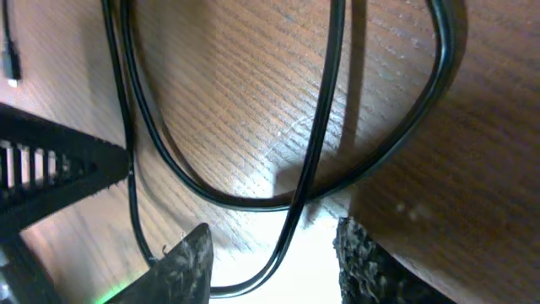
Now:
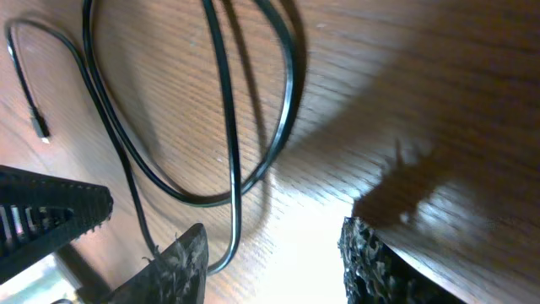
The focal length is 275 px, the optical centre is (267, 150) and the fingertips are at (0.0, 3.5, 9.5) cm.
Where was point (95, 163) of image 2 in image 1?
[81, 125]
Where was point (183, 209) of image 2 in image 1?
[196, 204]
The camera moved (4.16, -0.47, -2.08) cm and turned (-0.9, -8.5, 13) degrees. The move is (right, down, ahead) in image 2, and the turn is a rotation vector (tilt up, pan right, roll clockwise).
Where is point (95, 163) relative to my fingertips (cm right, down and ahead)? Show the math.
Match in image 1: (81, 125)
Lens distortion: small
With the camera's turn undone = (81, 125) rotated by (0.9, 8.5, -13) degrees = (134, 158)
Shift in x = 134 - 95 = 39 px
Pixels from centre = 134 - 267 = -133 px
Depth = (focal length * move right - pixels from centre * move ahead) / shift = (275 * 4.16 - (-133) * (-2.08)) / 39 = (1144 - 276.64) / 39 = 867.36 / 39 = 22.2 cm
Right of the camera: about -14.1 cm
Down from the camera: about 1.0 cm
Offset = (right, down, depth) - fingertips = (-14.1, 1.0, 22.2) - (0.0, 3.5, 9.5) = (-14.1, -2.5, 12.7) cm
Between the fingers? no
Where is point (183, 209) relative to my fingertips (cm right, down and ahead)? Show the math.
Match in image 1: (196, 204)
Lens distortion: small
With the camera's turn undone = (196, 204) rotated by (0.9, 8.5, -13) degrees = (251, 208)
Shift in x = 251 - 183 = 68 px
Pixels from centre = 251 - 267 = -16 px
Depth = (focal length * move right - pixels from centre * move ahead) / shift = (275 * 4.16 - (-16) * (-2.08)) / 68 = (1144 - 33.28) / 68 = 1110.72 / 68 = 16.3 cm
Right of the camera = (x - centre x) * depth / focal length = (183 - 267) * 16.3 / 275 = -5.0 cm
Down from the camera = (y - centre y) * depth / focal length = (209 - 150) * 16.3 / 275 = 3.5 cm
Offset = (right, down, depth) - fingertips = (-5.0, 3.5, 16.3) - (0.0, 3.5, 9.5) = (-5.0, 0.0, 6.8) cm
Between the fingers? no
